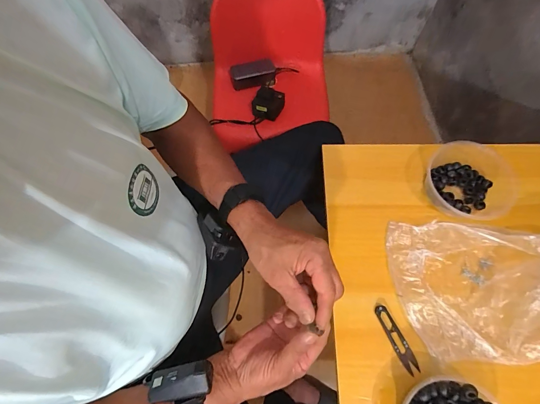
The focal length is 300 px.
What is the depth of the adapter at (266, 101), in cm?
84.4
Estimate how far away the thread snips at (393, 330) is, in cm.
46.5
